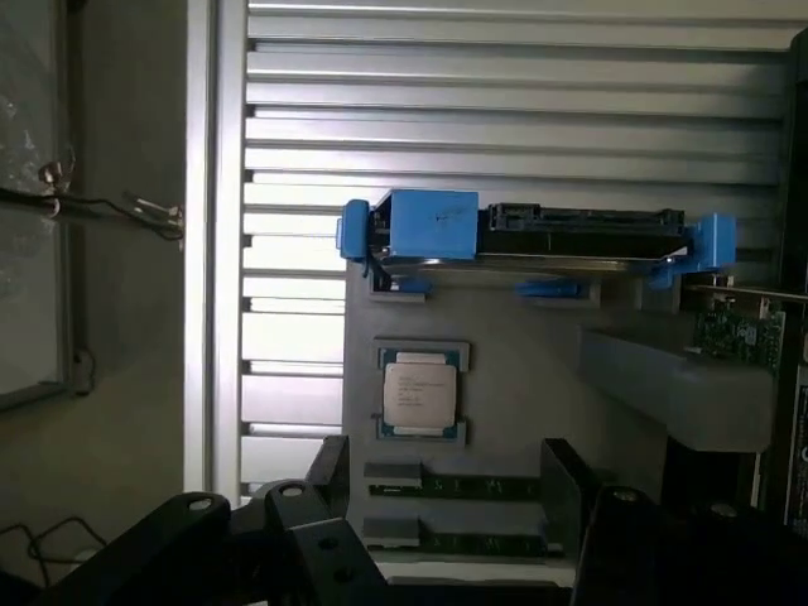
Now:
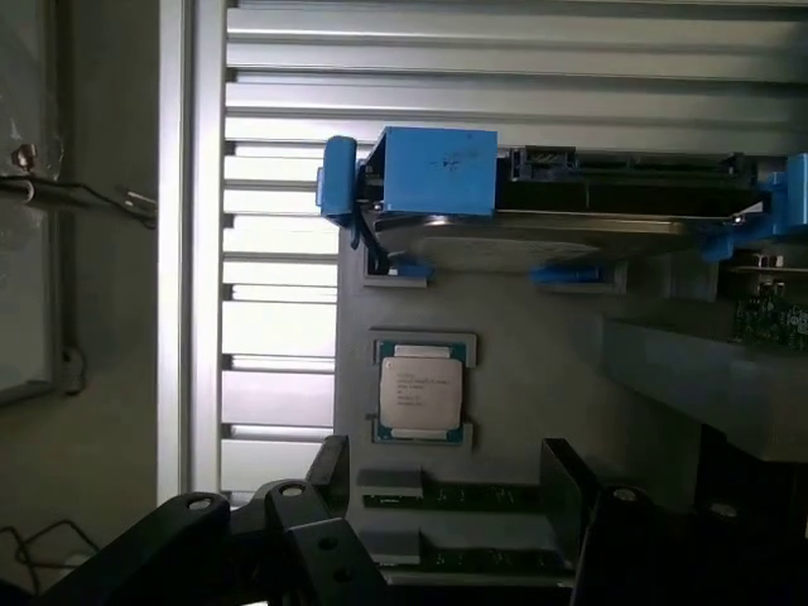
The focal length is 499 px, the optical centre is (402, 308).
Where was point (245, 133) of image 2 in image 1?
[263, 162]
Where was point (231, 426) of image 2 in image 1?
[250, 424]
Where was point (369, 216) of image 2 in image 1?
[377, 255]
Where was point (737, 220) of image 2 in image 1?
[669, 260]
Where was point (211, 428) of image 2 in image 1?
[232, 426]
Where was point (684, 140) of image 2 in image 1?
[655, 169]
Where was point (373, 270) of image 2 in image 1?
[377, 287]
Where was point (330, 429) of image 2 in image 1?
[339, 427]
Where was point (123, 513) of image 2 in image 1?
[131, 510]
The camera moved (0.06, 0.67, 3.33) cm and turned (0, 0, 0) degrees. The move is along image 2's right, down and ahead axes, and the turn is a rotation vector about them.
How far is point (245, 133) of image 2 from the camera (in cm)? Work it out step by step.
Same point in image 1: (263, 162)
Lens distortion: small
With the camera's turn undone = (263, 162) rotated by (0, 0, 0) degrees = (263, 162)
Shift in y = 162 - 133 = 29 px
Pixels from centre = 162 - 308 = -146 px
Depth = (focal length * move down - pixels from centre * move ahead) / shift = (499 * 0.67 - (-146) * 3.33) / 29 = (334.33 - (-486.18)) / 29 = 820.51 / 29 = 28.3 cm
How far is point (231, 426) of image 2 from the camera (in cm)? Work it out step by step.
Same point in image 1: (250, 424)
Lens distortion: small
With the camera's turn undone = (250, 424) rotated by (0, 0, 0) degrees = (250, 424)
Shift in x = 250 - 231 = 19 px
Pixels from centre = 250 - 402 = -152 px
Depth = (focal length * move right - pixels from centre * move ahead) / shift = (499 * 0.06 - (-152) * 3.33) / 19 = (29.94 - (-506.16)) / 19 = 536.1 / 19 = 28.2 cm
